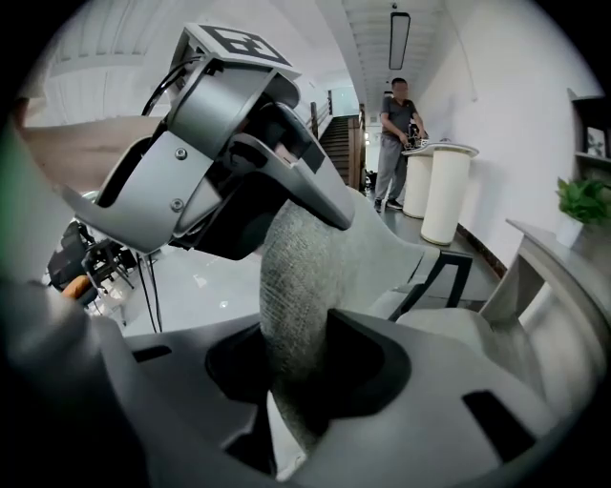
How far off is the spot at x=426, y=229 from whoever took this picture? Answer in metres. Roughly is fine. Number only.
1.00

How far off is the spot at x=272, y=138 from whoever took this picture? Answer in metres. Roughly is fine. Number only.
0.07

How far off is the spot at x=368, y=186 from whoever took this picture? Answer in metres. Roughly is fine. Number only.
4.23

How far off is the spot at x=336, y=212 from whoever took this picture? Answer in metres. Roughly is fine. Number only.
0.10

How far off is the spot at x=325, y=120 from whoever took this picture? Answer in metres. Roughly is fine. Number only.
4.29

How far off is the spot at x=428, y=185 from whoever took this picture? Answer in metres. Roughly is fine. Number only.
1.24

